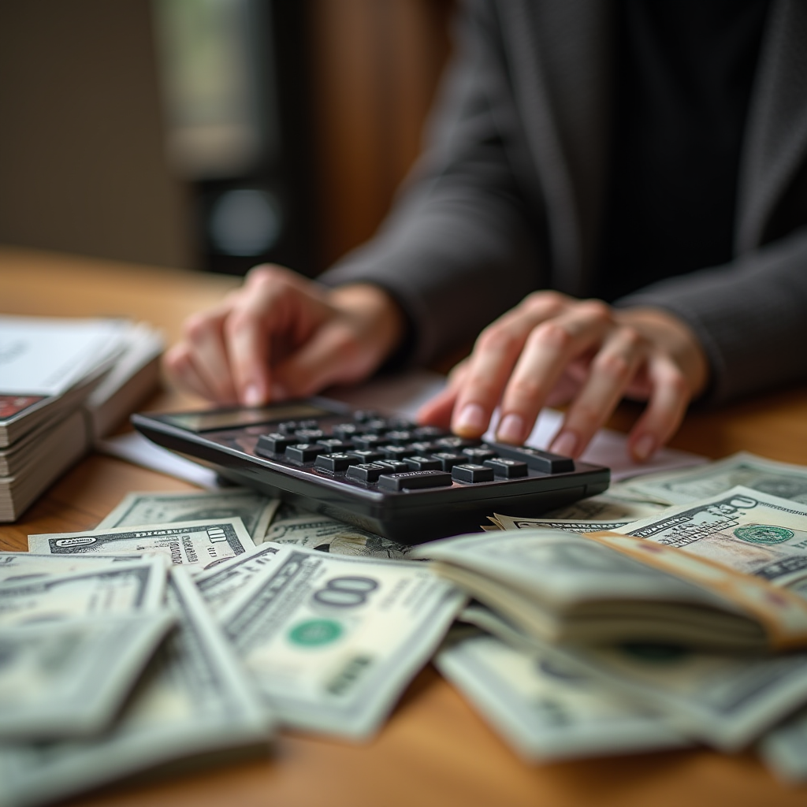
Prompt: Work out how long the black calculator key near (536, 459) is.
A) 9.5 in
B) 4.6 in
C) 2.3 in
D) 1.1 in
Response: D)

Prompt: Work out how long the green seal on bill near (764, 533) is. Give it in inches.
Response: 0.7 in

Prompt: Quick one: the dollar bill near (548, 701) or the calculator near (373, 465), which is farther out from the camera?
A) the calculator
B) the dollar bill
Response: A)

